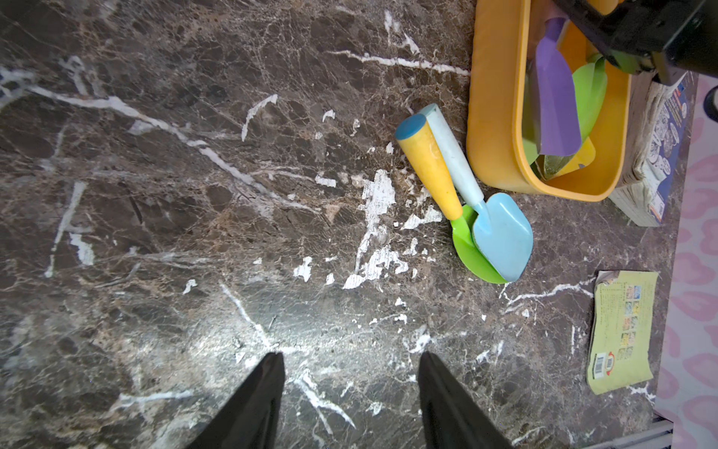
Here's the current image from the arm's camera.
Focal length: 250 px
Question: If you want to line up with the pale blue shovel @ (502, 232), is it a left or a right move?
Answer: The answer is right.

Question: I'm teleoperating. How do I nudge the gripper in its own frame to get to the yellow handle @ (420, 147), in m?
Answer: Go 0.052 metres right, 0.051 metres up and 0.129 metres forward.

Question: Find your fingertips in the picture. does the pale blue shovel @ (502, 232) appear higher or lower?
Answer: The pale blue shovel @ (502, 232) is higher in the picture.

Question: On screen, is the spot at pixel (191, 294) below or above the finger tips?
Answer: In the frame, the spot at pixel (191, 294) is above the finger tips.

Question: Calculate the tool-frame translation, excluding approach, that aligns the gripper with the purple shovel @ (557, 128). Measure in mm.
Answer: To center the purple shovel @ (557, 128) on the tool axis, the gripper moves 181 millimetres right and 58 millimetres up.

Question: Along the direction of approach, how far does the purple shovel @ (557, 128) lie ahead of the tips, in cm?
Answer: Estimated 16.9 centimetres.

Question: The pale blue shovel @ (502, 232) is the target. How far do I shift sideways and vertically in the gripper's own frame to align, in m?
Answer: Go 0.164 metres right and 0.043 metres down.

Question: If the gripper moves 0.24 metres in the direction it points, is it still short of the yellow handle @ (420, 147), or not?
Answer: Nope.

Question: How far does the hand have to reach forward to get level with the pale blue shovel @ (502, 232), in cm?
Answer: Close to 17.6 centimetres.

